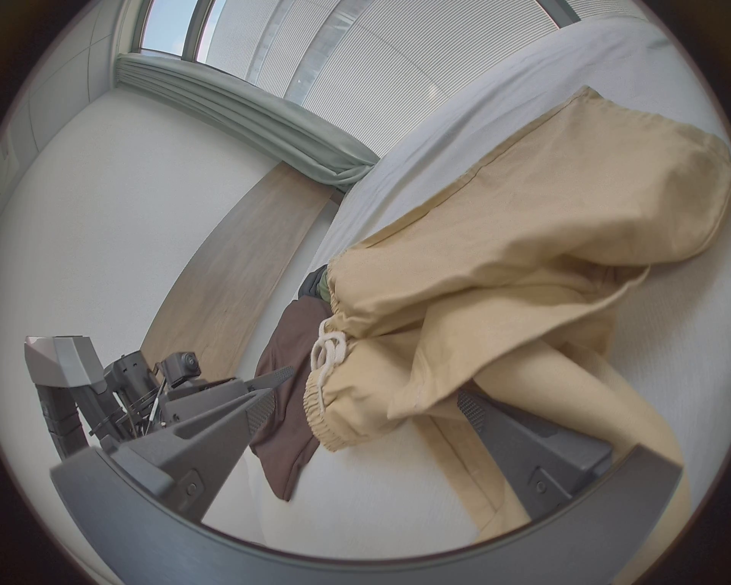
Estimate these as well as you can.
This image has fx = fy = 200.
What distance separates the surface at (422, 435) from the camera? ~126 millimeters
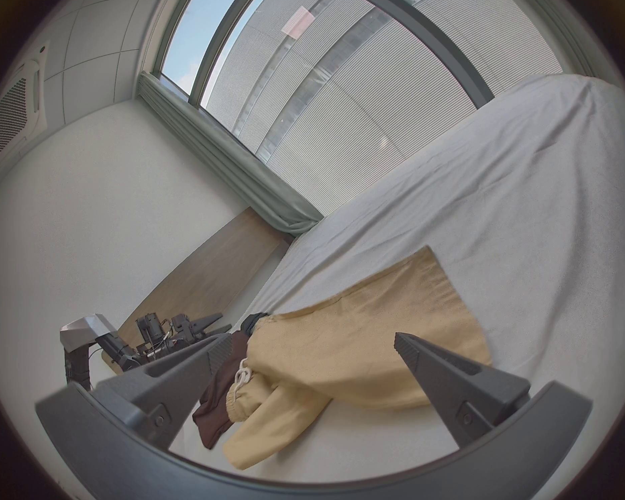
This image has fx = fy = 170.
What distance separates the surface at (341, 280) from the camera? ~433 millimeters
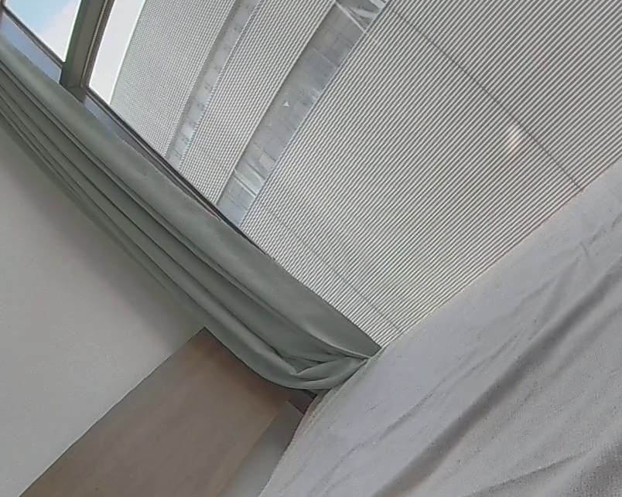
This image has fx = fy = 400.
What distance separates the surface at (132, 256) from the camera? ~1396 millimeters
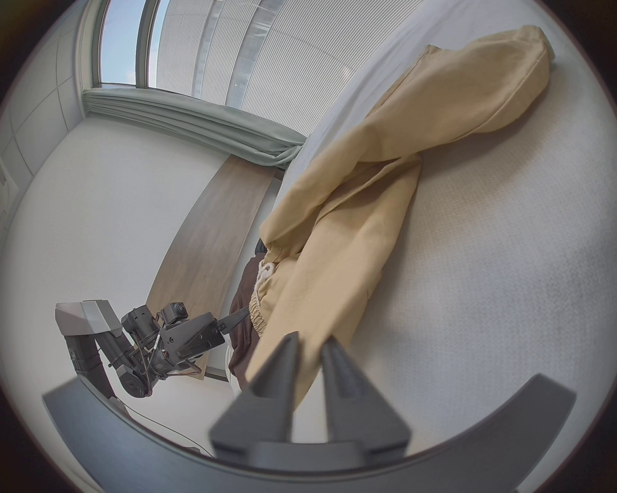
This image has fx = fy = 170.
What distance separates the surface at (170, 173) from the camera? ~908 millimeters
